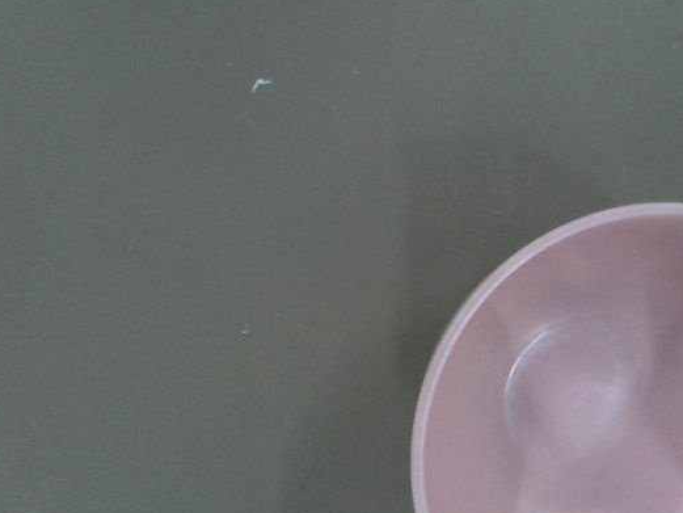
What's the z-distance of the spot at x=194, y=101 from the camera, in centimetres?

20.8 centimetres.

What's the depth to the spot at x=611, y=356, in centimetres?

20.7 centimetres.

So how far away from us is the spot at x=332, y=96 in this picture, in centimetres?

21.0 centimetres.

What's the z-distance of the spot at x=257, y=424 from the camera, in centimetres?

21.1 centimetres.

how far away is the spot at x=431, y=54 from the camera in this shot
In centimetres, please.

21.1 centimetres.

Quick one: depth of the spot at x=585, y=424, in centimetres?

20.5 centimetres.

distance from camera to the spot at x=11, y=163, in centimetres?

20.7 centimetres.

